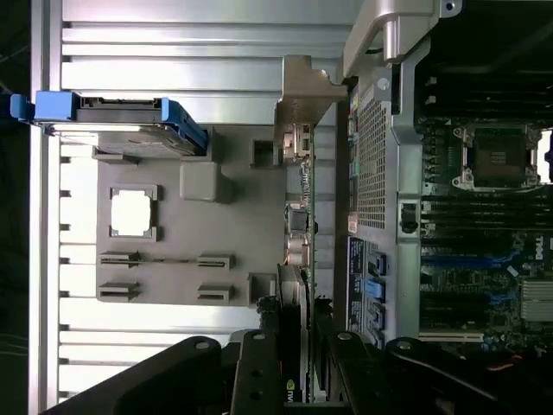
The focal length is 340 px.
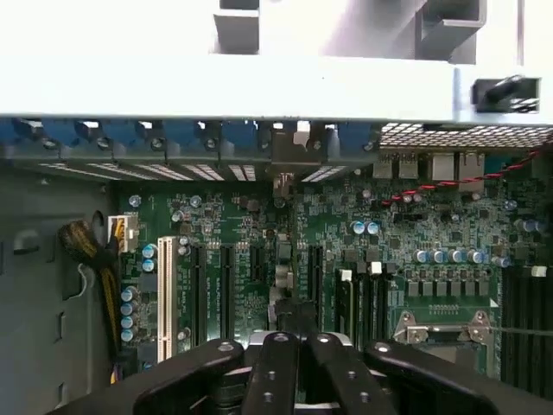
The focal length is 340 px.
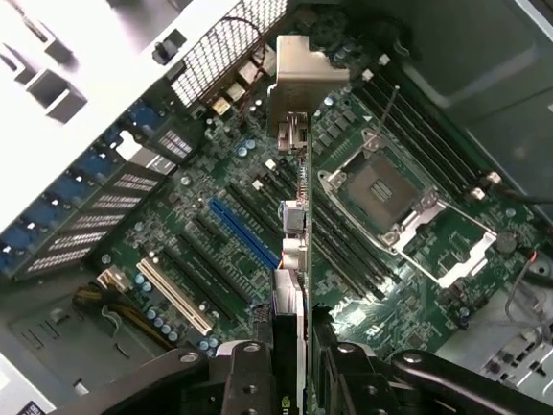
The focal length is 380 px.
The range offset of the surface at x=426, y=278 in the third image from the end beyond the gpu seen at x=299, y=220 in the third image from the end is 9.0in.
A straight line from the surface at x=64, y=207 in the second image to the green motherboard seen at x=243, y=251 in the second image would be 4.4in long.
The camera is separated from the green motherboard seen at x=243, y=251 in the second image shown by 9.4in.
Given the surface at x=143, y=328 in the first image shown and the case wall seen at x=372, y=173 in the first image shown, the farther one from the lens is the surface at x=143, y=328 in the first image shown.
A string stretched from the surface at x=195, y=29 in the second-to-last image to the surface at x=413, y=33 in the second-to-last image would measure 6.6in.
